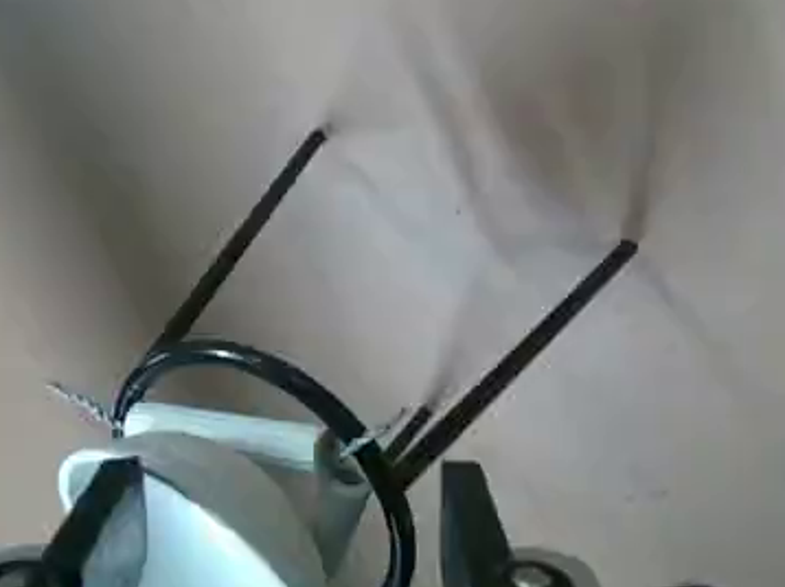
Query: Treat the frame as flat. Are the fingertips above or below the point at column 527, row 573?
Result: In the frame, the fingertips are above the point at column 527, row 573.
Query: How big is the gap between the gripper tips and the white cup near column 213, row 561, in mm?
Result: About 22mm straight-line.
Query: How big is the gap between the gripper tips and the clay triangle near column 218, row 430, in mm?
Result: About 37mm straight-line.
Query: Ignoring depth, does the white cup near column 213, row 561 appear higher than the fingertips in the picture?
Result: No.
